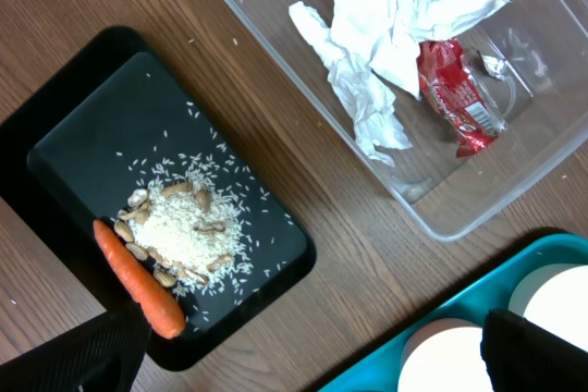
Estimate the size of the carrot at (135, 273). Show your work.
Real size ≈ 13.2 cm
Edges: (99, 220), (178, 335)
Size in pixels = √((178 − 99)² + (335 − 220)²) = 140 px
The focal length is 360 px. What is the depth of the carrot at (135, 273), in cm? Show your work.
Distance = focal length × real size / size in pixels = 360 × 13.2 / 140 = 33.9 cm
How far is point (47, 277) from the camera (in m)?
0.354
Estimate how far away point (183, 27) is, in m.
0.325
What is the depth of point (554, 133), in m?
0.333
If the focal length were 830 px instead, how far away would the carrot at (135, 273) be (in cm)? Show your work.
Distance = focal length × real size / size in pixels = 830 × 13.2 / 140 = 78.3 cm
